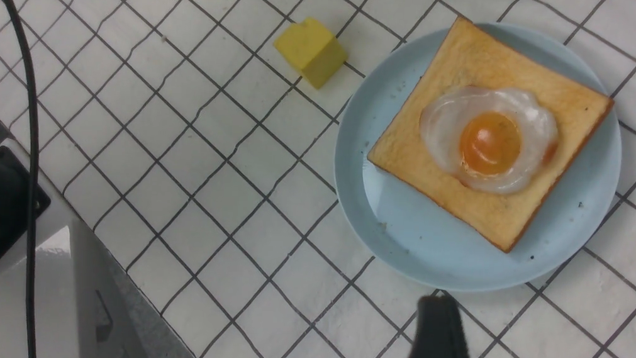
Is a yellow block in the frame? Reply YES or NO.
YES
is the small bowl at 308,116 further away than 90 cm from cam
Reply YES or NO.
Not found
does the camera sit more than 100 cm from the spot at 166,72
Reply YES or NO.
NO
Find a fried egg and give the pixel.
489,140
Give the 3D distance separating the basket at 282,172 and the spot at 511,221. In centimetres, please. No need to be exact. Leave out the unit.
Not found
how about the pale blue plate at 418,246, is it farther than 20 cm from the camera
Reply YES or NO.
YES
